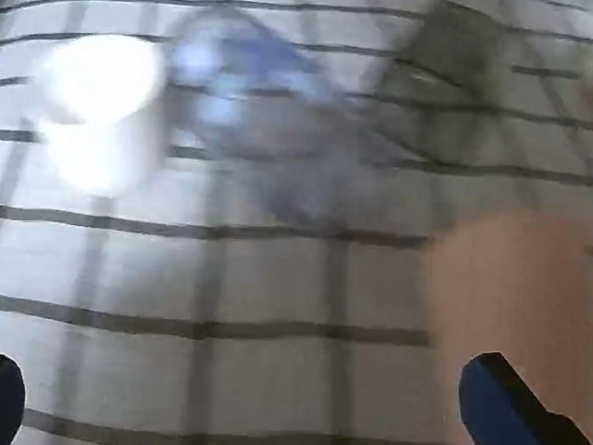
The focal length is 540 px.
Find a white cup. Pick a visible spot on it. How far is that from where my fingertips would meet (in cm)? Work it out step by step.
Where the fingertips would meet: pixel (239, 346), depth ≈ 13.1 cm
White cup: pixel (100, 88), depth ≈ 26.6 cm
Ahead = object depth - fingertip depth = 26.6 - 13.1 = 13.5 cm
Right of the fingertips ≈ -7.2 cm
Down from the fingertips ≈ -9.6 cm
Distance = √(ahead² + right² + down²) = √(13.5² + (-7.2)² + (-9.6)²) = 18.1 cm
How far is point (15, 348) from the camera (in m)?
0.229
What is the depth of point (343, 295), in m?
0.245
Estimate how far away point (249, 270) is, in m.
0.253
